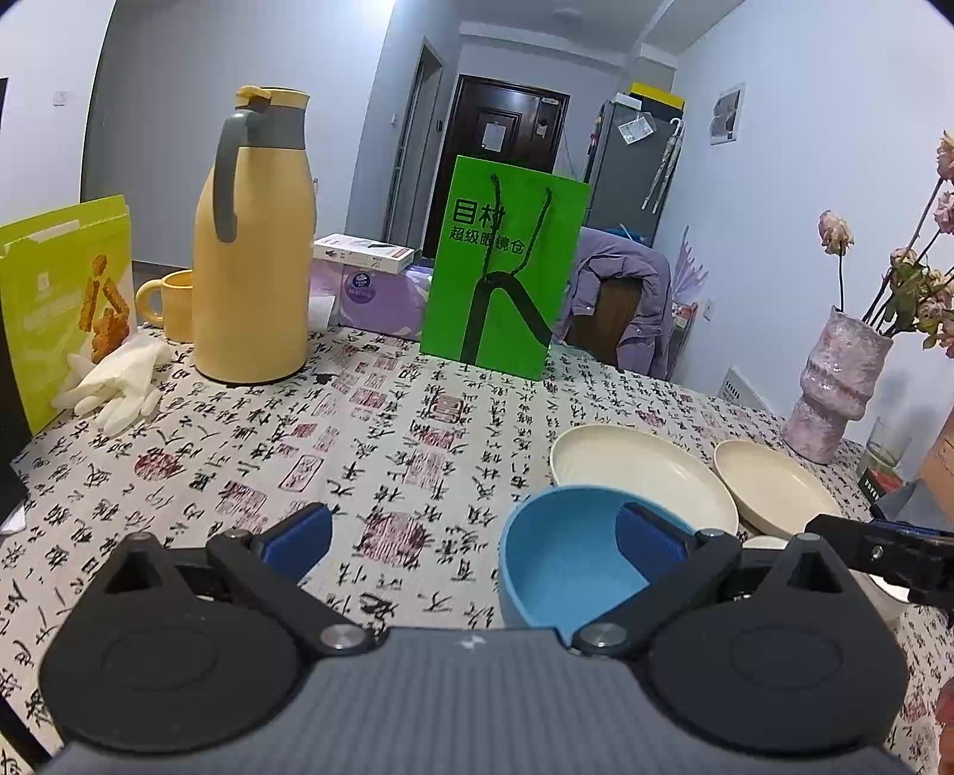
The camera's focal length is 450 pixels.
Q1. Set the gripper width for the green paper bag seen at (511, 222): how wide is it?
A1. About 172 mm across.

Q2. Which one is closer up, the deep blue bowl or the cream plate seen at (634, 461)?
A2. Should be the deep blue bowl.

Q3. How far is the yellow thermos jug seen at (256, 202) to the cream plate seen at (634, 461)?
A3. About 477 mm apart.

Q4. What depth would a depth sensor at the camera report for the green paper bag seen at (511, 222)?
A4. 533 mm.

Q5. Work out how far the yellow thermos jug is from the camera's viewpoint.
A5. Approximately 363 mm.

